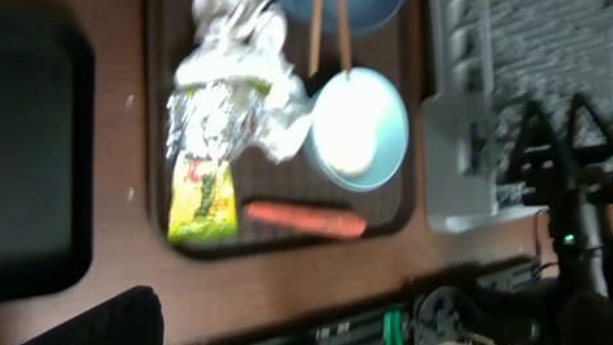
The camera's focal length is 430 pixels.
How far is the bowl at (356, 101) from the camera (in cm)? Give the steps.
True span: about 12.3 cm
Edges: (346, 188), (371, 69)
Span in the image = sqrt((371 - 346)^2 + (188 - 69)^2) = 122 px
Distance from the camera = focal length * true span / span in the image = 430 * 12.3 / 122 = 43.4 cm
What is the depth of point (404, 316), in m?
0.493
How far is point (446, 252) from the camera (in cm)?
57.2
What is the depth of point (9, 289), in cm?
28.7
